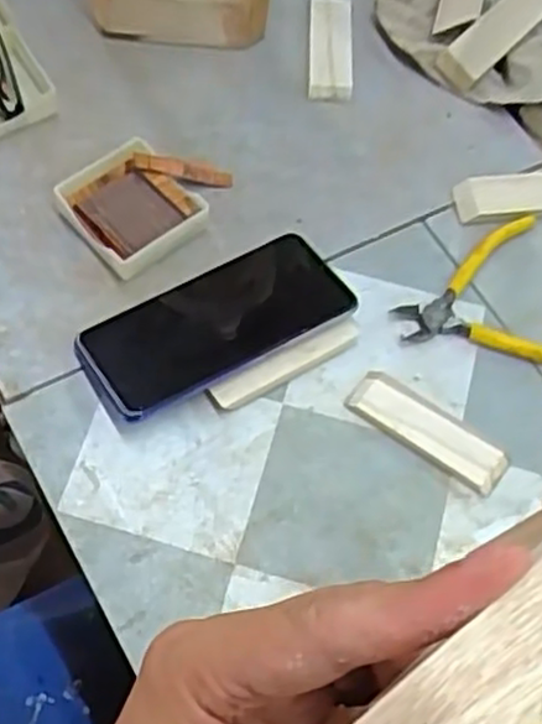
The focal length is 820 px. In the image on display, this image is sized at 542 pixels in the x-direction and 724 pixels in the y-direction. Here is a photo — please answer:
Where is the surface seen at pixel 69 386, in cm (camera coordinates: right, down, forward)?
(-12.2, 1.6, 49.1)

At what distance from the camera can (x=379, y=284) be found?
0.549 m

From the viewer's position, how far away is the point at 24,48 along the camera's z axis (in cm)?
60.1

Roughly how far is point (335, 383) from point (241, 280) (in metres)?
0.088

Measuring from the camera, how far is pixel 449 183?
59.1 cm

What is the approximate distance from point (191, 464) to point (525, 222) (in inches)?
10.82

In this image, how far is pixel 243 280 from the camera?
20.95 inches

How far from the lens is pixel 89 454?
470mm

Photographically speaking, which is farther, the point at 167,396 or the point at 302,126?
the point at 302,126

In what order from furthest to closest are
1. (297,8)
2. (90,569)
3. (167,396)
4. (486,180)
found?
(297,8) > (486,180) > (167,396) > (90,569)

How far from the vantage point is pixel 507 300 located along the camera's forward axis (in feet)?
1.855

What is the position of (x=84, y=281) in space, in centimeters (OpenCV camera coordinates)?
(-11.9, -4.8, 52.5)

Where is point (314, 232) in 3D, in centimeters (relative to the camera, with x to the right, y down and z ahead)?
(2.5, -7.9, 56.2)

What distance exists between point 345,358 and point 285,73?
0.229 meters

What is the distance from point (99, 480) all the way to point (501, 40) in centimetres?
41.6

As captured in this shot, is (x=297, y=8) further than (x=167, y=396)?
Yes

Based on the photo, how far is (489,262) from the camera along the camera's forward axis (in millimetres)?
563

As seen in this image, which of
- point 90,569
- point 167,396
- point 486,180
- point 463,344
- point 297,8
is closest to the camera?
point 90,569

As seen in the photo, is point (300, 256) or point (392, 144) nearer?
point (300, 256)

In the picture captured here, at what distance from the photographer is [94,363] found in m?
0.495

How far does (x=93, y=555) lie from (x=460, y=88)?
0.418 m

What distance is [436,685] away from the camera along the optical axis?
6.87 inches

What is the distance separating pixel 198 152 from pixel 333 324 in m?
0.164
